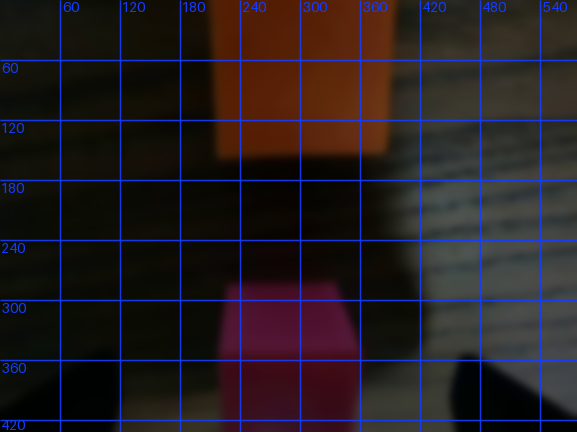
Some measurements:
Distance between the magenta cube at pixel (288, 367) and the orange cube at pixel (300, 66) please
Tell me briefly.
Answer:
Just about 5.0 cm.
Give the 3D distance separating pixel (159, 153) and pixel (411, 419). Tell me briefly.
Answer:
Roughly 9.5 cm.
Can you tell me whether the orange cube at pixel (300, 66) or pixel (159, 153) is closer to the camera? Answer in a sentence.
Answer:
I'd say the orange cube at pixel (300, 66).
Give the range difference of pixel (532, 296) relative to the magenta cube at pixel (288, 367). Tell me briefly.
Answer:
Close to 3.1 cm.
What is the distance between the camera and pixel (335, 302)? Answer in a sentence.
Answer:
The camera is 9.3 cm from pixel (335, 302).
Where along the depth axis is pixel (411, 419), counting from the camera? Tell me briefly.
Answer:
11.7 cm.
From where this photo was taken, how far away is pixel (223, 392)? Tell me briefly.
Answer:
7.7 cm from the camera.
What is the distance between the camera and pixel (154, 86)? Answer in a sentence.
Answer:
It's roughly 8.5 cm from the lens.
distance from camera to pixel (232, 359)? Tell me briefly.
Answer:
Roughly 7.5 cm.
